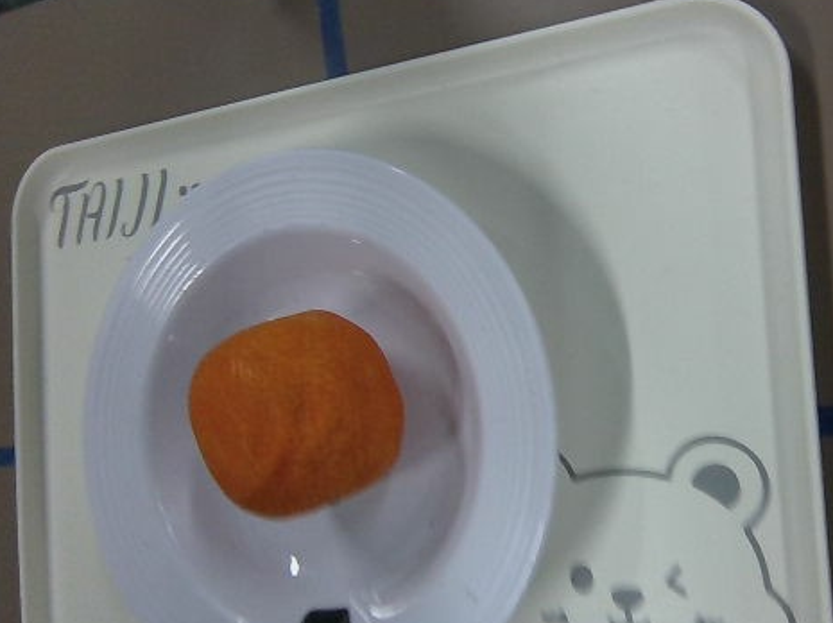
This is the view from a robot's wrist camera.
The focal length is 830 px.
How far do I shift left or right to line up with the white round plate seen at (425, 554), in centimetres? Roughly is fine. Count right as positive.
-6
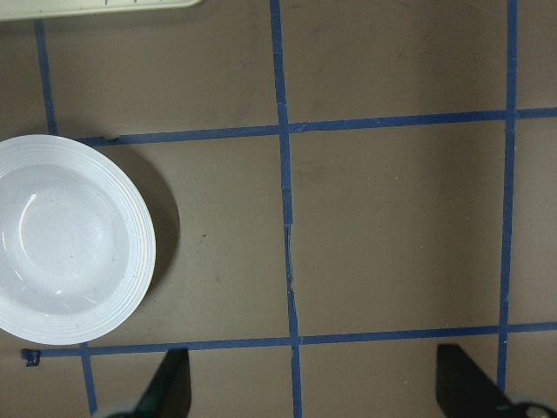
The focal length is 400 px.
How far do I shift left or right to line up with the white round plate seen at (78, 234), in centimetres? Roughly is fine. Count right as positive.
-23
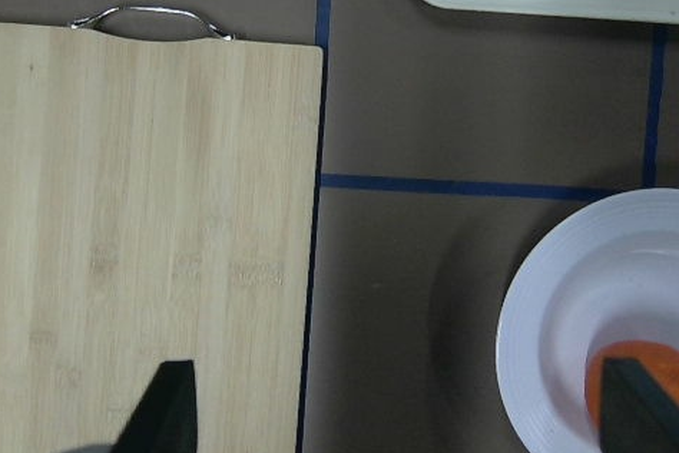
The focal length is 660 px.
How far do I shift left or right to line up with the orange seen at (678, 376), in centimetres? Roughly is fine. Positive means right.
20
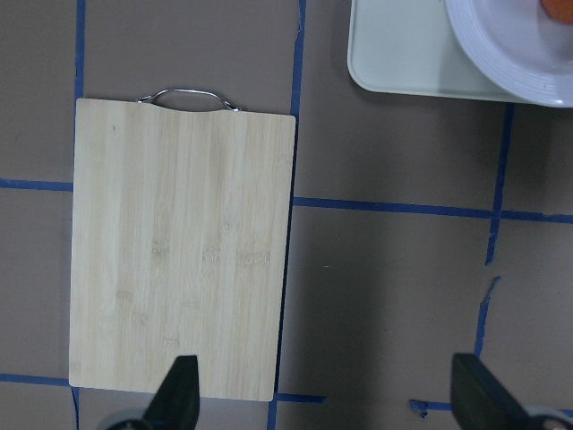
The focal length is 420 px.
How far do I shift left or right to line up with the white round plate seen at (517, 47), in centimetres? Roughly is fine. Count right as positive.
24
